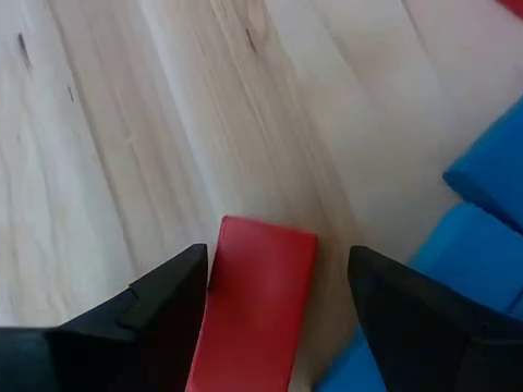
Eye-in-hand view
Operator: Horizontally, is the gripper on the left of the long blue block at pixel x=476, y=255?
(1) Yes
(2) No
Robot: 1
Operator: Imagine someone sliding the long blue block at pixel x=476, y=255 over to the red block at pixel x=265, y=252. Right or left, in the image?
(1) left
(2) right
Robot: 1
